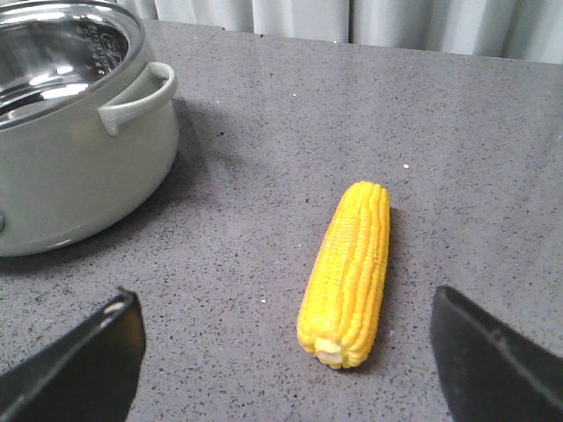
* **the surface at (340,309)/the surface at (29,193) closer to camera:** The surface at (340,309)
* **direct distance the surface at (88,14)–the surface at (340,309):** 37.1 cm
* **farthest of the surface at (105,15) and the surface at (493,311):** The surface at (105,15)
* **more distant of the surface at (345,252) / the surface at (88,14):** The surface at (88,14)
